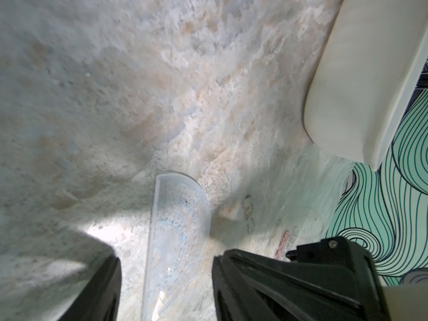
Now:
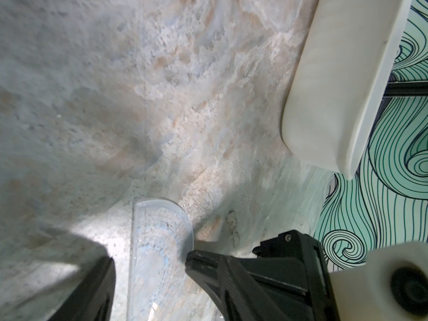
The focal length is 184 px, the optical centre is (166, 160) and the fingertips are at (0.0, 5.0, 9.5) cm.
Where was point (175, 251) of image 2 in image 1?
[192, 230]
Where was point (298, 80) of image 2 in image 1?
[325, 61]
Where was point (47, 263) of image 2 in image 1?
[72, 225]
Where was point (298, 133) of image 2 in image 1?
[322, 119]
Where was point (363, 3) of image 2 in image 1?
out of view
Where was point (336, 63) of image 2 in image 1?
[370, 41]
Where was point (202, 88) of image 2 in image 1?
[227, 60]
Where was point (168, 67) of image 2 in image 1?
[195, 33]
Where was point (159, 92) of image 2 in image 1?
[185, 60]
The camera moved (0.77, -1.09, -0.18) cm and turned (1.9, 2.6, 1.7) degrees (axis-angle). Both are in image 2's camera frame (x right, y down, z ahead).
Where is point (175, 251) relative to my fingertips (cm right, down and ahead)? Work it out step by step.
In image 1: (192, 230)
Lens distortion: small
Corrected for the turn = (192, 230) rotated by (-1.9, -2.6, -1.7) degrees = (186, 236)
Shift in y = 236 − 251 = -15 px
Pixels from centre = 236 − 160 = 76 px
Depth = (focal length × move down − pixels from centre × move ahead) / shift = (184 × (-1.09) − 76 × (-0.18)) / (-15) = (-200.56 − (-13.68)) / (-15) = -186.88 / (-15) = 12.5 cm
Right of the camera ≈ 0.7 cm
Down from the camera ≈ 5.8 cm
From the fingertips = (right, down, depth) − fingertips = (0.7, 5.8, 12.5) − (0.0, 5.0, 9.5) = (0.7, 0.8, 3.0) cm
Between the fingers? no
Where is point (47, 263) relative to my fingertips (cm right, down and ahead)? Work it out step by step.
In image 1: (72, 225)
Lens distortion: small, but non-square pixels can throw off triangulation
Depth by eye ≈ 7.8 cm
Right of the camera ≈ -5.1 cm
Down from the camera ≈ 4.1 cm
From the fingertips = (right, down, depth) − fingertips = (-5.1, 4.1, 7.8) − (0.0, 5.0, 9.5) = (-5.1, -0.9, -1.7) cm
Between the fingers? no
